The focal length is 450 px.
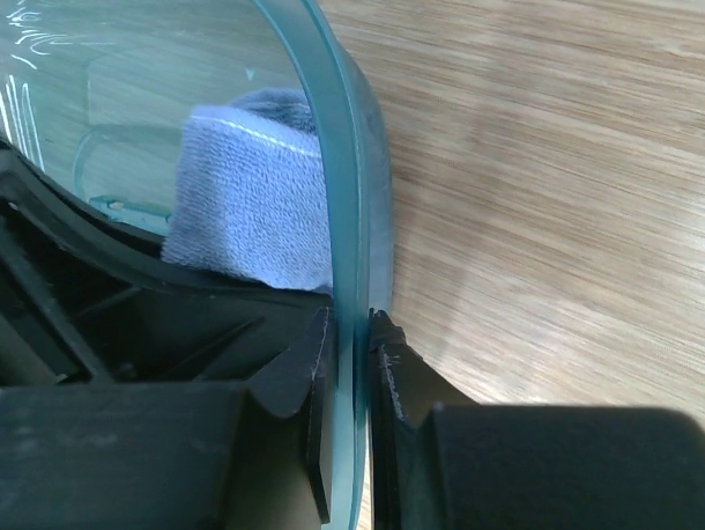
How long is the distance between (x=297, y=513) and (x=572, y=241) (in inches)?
5.46

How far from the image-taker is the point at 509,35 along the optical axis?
0.15 metres

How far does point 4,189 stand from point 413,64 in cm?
13.9

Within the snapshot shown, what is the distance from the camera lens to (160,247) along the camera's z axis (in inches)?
5.93

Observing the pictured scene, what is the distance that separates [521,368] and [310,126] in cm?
13.2

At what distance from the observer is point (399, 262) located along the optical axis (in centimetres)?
20.3

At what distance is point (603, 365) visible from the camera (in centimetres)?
17.3

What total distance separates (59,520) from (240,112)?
0.12m

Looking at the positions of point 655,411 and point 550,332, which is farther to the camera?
point 550,332

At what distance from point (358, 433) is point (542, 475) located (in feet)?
0.36

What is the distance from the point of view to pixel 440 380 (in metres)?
0.09

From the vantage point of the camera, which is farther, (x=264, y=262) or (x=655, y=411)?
(x=264, y=262)

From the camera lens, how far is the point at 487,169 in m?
0.17

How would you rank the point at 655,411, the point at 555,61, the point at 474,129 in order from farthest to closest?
the point at 474,129, the point at 555,61, the point at 655,411

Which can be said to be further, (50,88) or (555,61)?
(50,88)

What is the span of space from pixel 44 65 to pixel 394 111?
0.783 ft

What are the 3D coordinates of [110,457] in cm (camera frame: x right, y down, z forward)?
(-1.7, 1.4, 3.2)

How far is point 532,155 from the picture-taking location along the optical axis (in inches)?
6.36

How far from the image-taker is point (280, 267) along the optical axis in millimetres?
152

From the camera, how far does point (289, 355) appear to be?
0.333 feet

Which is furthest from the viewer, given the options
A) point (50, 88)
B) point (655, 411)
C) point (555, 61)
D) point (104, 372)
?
point (50, 88)

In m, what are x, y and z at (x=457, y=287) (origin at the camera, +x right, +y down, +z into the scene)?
(0.045, 0.010, 0.193)

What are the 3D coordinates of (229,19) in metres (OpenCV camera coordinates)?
(-0.056, -0.112, 0.205)
